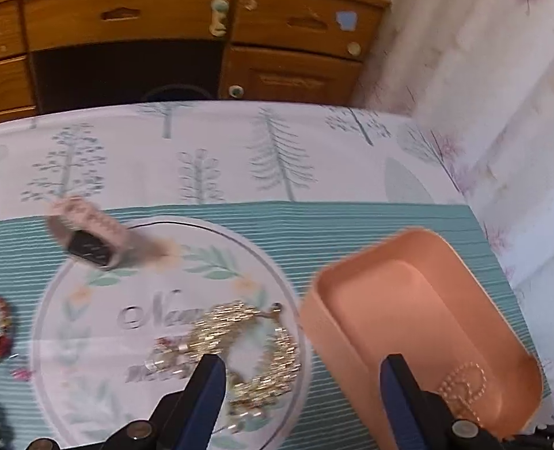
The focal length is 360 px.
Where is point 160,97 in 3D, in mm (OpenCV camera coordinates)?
(-295, -327, 824)

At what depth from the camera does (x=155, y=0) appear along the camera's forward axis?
61.5cm

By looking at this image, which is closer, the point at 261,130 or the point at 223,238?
the point at 223,238

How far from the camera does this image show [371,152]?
15.18 inches

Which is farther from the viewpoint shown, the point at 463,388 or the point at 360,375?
the point at 463,388

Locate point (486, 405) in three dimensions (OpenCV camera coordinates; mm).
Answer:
(169, 143, 222)

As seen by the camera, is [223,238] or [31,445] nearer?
[31,445]

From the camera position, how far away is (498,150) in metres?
0.447

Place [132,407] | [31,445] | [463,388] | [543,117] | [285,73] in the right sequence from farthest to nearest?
[285,73] > [543,117] > [463,388] > [132,407] > [31,445]

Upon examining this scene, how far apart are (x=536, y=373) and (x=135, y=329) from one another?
303mm

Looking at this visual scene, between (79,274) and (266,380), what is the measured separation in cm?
15.9

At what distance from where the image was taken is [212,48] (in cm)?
74.1

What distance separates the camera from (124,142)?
32.6cm

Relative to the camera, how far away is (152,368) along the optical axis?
20.7cm

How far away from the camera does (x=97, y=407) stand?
183mm

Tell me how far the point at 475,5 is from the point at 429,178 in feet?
1.125

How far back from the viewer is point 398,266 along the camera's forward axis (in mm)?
291

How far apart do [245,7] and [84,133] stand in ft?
1.719

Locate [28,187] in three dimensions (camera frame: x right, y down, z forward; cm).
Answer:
(-23.5, -4.2, 27.4)

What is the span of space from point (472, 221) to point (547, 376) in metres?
0.261

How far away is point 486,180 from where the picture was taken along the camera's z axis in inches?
18.19

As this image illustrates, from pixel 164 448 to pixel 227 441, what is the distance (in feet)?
0.473

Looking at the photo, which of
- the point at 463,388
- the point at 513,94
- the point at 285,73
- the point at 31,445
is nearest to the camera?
the point at 31,445
